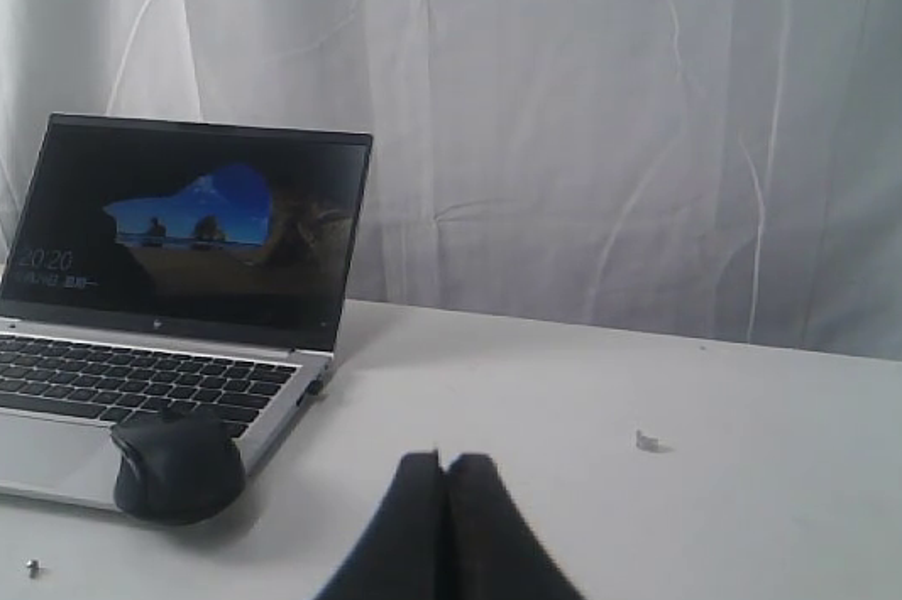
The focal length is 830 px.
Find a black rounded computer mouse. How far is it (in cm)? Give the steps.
Pixel: (176, 463)
Edge pixels: (119, 470), (242, 463)
Apparent size = sqrt((242 - 119)**2 + (470 - 463)**2) = 123 px
Physical size ~ 6.8 cm
Distance = focal length * physical size / apparent size = 830 * 6.8 / 123 = 45.9 cm
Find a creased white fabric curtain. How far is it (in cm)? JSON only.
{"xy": [660, 109], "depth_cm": 76.3}
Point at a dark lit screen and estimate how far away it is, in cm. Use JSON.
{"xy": [149, 327], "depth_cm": 67.9}
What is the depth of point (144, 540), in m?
0.458
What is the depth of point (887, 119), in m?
0.720
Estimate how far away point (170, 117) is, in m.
0.881
